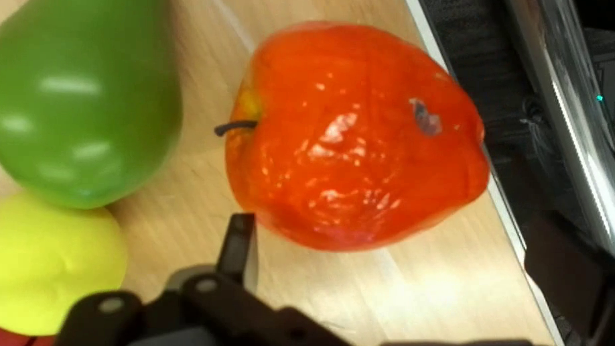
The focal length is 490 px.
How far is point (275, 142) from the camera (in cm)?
14.1
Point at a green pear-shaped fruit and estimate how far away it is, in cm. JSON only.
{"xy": [76, 102], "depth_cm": 14.9}
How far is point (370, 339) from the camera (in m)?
0.241
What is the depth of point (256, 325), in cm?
9.1
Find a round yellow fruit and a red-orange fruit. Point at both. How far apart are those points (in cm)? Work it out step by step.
Round yellow fruit: pixel (43, 263), depth: about 18.9 cm
Red-orange fruit: pixel (352, 135), depth: about 13.7 cm
Gap in the image plane: about 12.2 cm
Depth gap = 18.9 - 13.7 = 5.2 cm
Distance = sqrt(gap in the image plane^2 + depth gap^2) = sqrt(12.2^2 + 5.2^2) = 13.3 cm
